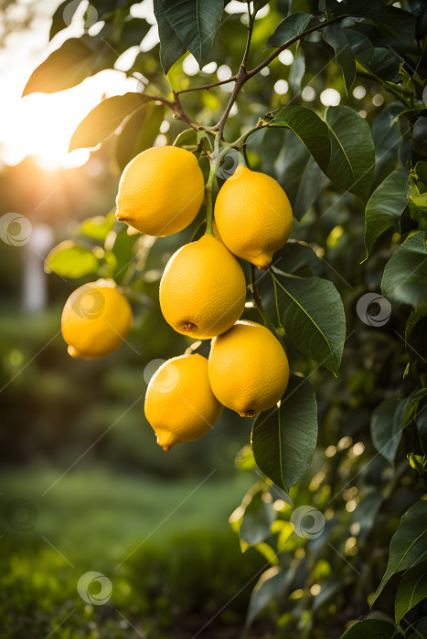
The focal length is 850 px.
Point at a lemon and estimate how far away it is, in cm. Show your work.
Position in the image: (202, 288)
Edge pixels: (197, 338), (209, 234)
Span in pixels = sqrt((209 - 197)^2 + (338 - 234)^2) = 105 px
Real span: about 7.8 cm
Depth = focal length * real span / span in pixels = 850 * 7.8 / 105 = 63.1 cm
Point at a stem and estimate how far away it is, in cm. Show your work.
Position in the image: (289, 45)
Edge pixels: (248, 73), (343, 15)
Span in pixels = sqrt((343 - 248)^2 + (73 - 15)^2) = 111 px
Real span: about 8.5 cm
Depth = focal length * real span / span in pixels = 850 * 8.5 / 111 = 65.1 cm
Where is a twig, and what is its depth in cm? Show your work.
Position in the image: (206, 86)
Edge pixels: (176, 93), (236, 78)
Span in pixels = sqrt((236 - 176)^2 + (93 - 78)^2) = 62 px
Real span: about 5.0 cm
Depth = focal length * real span / span in pixels = 850 * 5.0 / 62 = 68.5 cm
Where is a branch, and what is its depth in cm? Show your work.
Position in the image: (240, 77)
Edge pixels: (219, 142), (254, 13)
Span in pixels = sqrt((254 - 219)^2 + (142 - 13)^2) = 134 px
Real span: about 10.5 cm
Depth = focal length * real span / span in pixels = 850 * 10.5 / 134 = 66.6 cm
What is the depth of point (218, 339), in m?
0.658
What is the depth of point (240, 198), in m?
0.628
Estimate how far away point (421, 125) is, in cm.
65.5
